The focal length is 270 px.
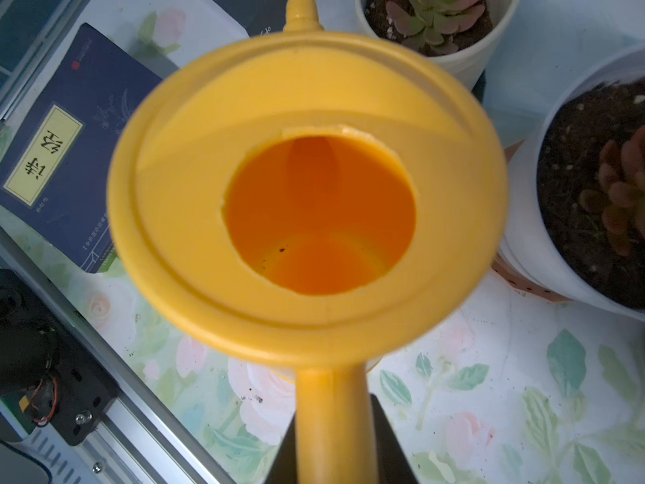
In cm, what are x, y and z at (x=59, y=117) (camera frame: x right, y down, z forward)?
(-25.3, -11.2, 27.4)

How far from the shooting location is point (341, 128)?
2.52 inches

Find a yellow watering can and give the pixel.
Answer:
(317, 209)

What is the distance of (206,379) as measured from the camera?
0.902 feet

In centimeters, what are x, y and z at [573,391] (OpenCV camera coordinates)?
(21.6, 12.0, 22.2)

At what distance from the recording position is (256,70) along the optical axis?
6.8cm

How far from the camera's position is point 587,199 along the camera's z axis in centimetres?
14.8

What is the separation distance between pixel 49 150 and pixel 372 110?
351 mm

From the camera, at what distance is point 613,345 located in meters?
0.22

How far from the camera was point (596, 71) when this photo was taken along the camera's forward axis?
13.4 cm

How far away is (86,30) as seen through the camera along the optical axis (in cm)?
27.1

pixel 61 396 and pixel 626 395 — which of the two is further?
pixel 61 396

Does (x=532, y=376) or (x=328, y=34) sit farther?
(x=532, y=376)

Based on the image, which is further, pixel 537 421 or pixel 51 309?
pixel 51 309

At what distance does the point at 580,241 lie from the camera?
0.484 ft

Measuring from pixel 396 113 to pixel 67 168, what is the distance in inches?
13.39

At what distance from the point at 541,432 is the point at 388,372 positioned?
136mm

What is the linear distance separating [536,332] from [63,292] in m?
0.49
